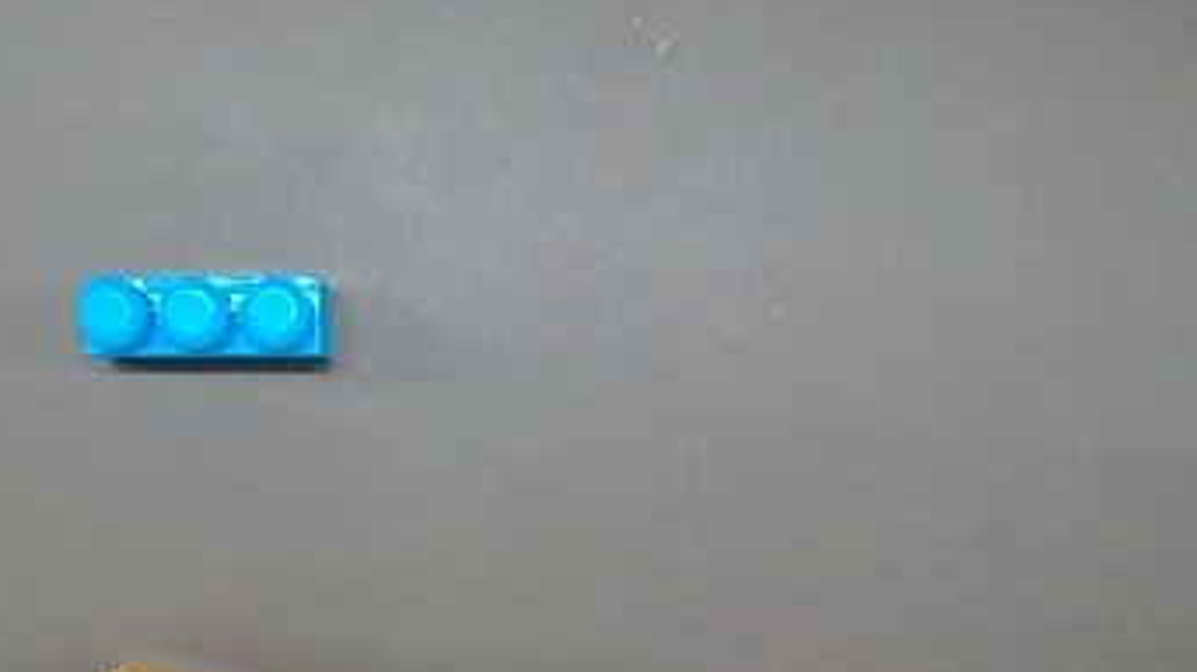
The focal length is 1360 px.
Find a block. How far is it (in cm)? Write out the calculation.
Position in the image: (134, 320)
Edges: (78, 318), (330, 318)
Span in pixels = 330 - 78 = 252 px
Physical span ≈ 9.7 cm
Distance = focal length · physical span / span in pixels = 1360 · 9.7 / 252 = 52.3 cm
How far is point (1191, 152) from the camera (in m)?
0.555
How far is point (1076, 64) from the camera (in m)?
0.553
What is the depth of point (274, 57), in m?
0.560
